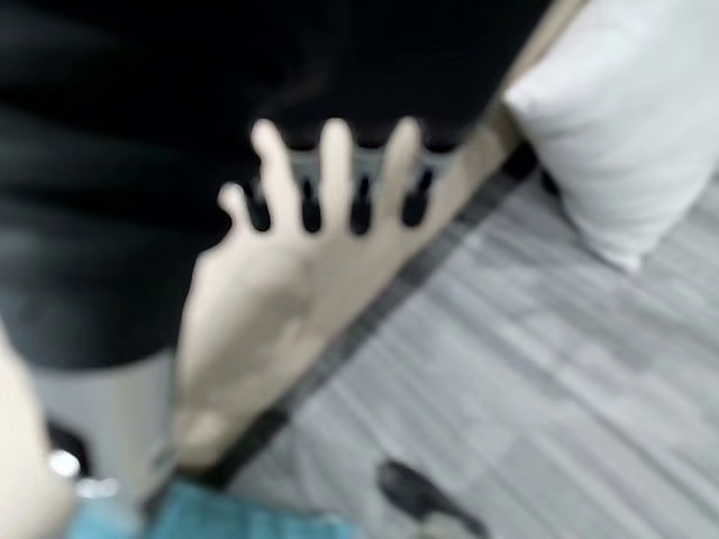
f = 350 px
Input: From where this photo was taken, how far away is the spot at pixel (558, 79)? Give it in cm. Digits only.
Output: 40.9
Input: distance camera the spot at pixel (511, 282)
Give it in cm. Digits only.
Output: 69.7
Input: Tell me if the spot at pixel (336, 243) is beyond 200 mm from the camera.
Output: yes
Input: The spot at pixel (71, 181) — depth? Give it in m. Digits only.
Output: 0.073
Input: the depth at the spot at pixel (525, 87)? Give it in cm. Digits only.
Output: 42.1
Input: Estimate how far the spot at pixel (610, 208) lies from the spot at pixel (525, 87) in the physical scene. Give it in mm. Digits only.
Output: 263
